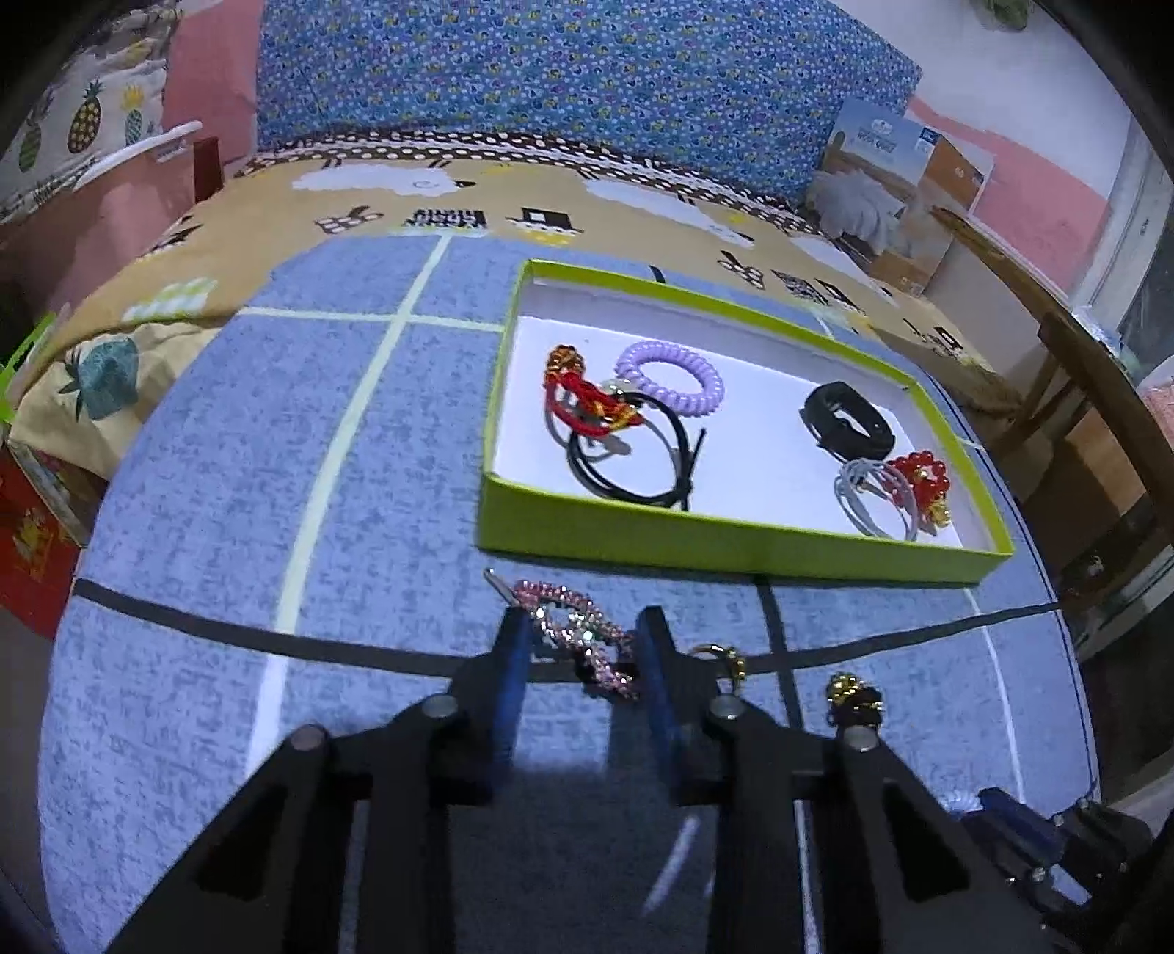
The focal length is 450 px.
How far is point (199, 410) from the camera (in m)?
0.137
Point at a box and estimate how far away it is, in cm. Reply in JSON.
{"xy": [890, 203], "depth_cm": 77.8}
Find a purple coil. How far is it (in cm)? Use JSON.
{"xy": [690, 405], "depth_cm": 19.4}
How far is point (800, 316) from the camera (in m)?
0.323
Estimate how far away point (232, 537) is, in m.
0.114
